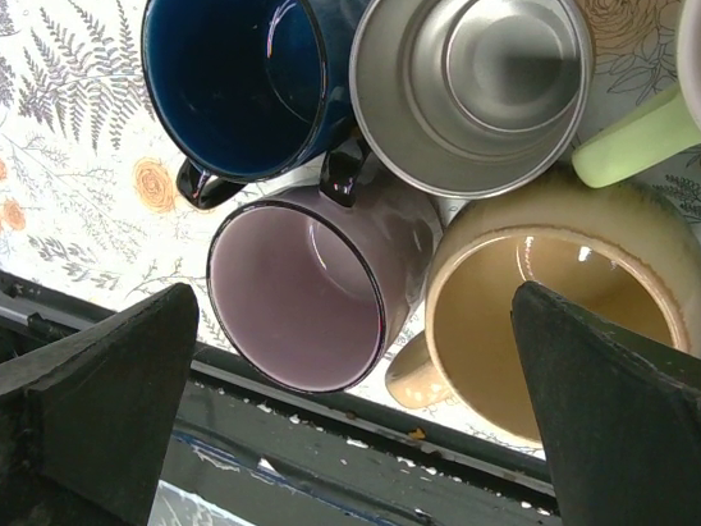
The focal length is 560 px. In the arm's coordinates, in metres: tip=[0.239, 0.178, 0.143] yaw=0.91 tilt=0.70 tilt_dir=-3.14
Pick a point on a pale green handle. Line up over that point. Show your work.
Pale green handle: pixel (655, 132)
Where the gripper would land: (448, 211)
Offset right in the picture ≈ 0.066 m
Offset up in the picture ≈ 0.039 m
Picture right, in the arm's axes = (cos(yaw), sin(yaw)) = (cos(0.91), sin(0.91)) = (0.614, 0.790)
Picture up, in the arm's axes = (-sin(yaw), cos(yaw)) = (-0.790, 0.614)
Move = offset right × picture right + offset up × picture up = 0.066 × (0.614, 0.790) + 0.039 × (-0.790, 0.614) = (0.010, 0.076) m
Target = tip + move = (0.239, 0.178) + (0.010, 0.076) = (0.249, 0.254) m
Length of the move = √(0.010² + 0.076²) = 0.077 m
Lined up already (within 0.02 m)? 0.077 ≥ 0.02, so no
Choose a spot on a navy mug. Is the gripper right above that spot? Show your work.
Navy mug: pixel (255, 8)
Where the gripper would land: (448, 211)
Offset right in the picture ≈ -0.109 m
Offset up in the picture ≈ 0.077 m
Picture right, in the arm's axes = (cos(yaw), sin(yaw)) = (cos(0.91), sin(0.91)) = (0.614, 0.790)
Picture up, in the arm's axes = (-sin(yaw), cos(yaw)) = (-0.790, 0.614)
Move = offset right × picture right + offset up × picture up = -0.109 × (0.614, 0.790) + 0.077 × (-0.790, 0.614) = (-0.128, -0.039) m
Target = tip + move = (0.239, 0.178) + (-0.128, -0.039) = (0.111, 0.139) m
Length of the move = √((-0.128)² + (-0.039)²) = 0.134 m
Lined up (within 0.02 m)? 0.134 ≥ 0.02, so no
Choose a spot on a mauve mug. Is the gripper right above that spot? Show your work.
Mauve mug: pixel (319, 263)
Where the gripper would land: (448, 211)
Offset right in the picture ≈ -0.086 m
Offset up in the picture ≈ -0.054 m
Picture right, in the arm's axes = (cos(yaw), sin(yaw)) = (cos(0.91), sin(0.91)) = (0.614, 0.790)
Picture up, in the arm's axes = (-sin(yaw), cos(yaw)) = (-0.790, 0.614)
Move = offset right × picture right + offset up × picture up = -0.086 × (0.614, 0.790) + (-0.054) × (-0.790, 0.614) = (-0.010, -0.101) m
Target = tip + move = (0.239, 0.178) + (-0.010, -0.101) = (0.229, 0.077) m
Length of the move = √((-0.010)² + (-0.101)²) = 0.101 m
Lined up (within 0.02 m)? 0.101 ≥ 0.02, so no
